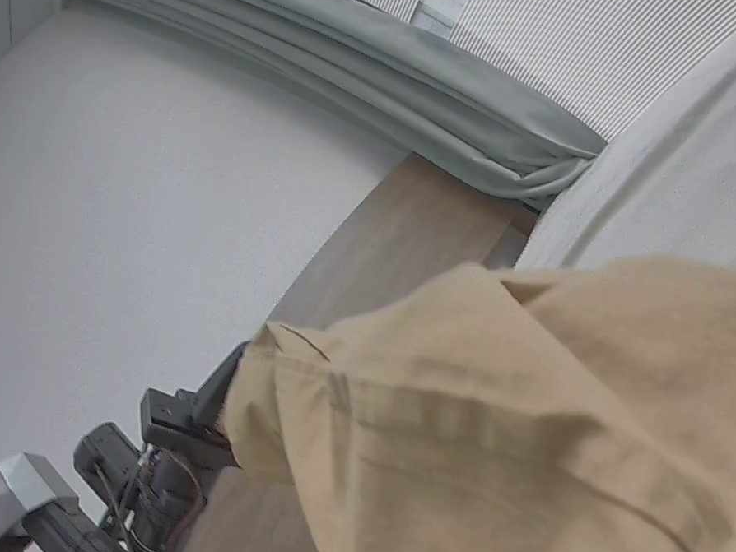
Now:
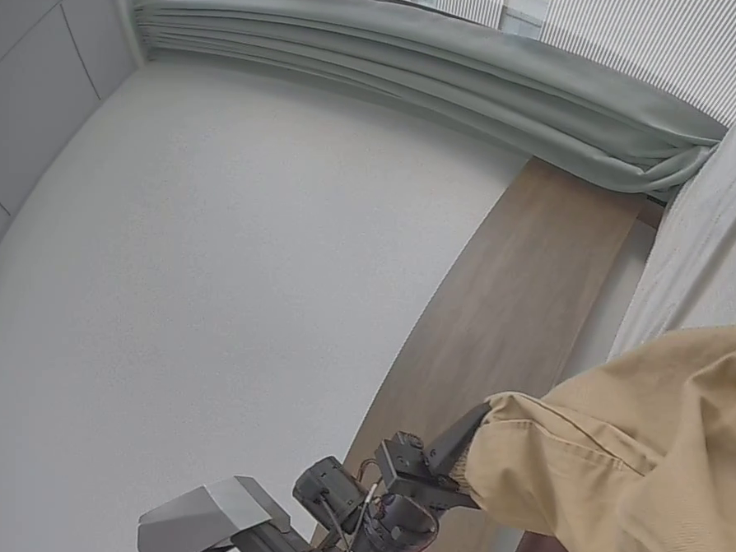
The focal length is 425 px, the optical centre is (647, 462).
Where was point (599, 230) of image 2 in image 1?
[469, 233]
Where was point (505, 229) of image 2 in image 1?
[373, 222]
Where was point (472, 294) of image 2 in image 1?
[331, 286]
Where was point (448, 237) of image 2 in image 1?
[313, 226]
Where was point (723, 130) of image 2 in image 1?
[603, 144]
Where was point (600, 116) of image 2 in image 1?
[484, 117]
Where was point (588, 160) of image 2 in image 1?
[466, 160]
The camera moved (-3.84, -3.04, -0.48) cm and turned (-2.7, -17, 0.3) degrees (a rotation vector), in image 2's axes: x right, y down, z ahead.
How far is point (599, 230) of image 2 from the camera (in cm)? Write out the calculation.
Same point in image 1: (469, 233)
Lens distortion: too large to triangulate
Depth by eye ≈ 117.3 cm
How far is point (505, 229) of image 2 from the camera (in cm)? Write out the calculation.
Same point in image 1: (373, 222)
Lens distortion: too large to triangulate
Depth by eye ≈ 107.8 cm
